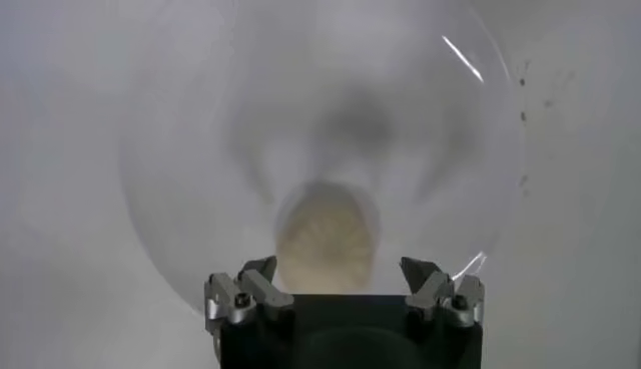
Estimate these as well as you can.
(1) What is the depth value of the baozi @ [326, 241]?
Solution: 27.1 cm
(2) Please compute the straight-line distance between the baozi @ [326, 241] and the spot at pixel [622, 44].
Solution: 31.1 cm
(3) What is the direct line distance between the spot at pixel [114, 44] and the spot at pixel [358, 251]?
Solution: 25.6 cm
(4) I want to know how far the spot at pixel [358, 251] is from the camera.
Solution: 27.6 cm
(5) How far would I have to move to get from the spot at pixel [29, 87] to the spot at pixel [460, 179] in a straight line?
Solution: 35.5 cm
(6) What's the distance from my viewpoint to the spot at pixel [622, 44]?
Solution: 29.0 cm
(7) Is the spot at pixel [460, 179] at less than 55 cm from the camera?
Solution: Yes
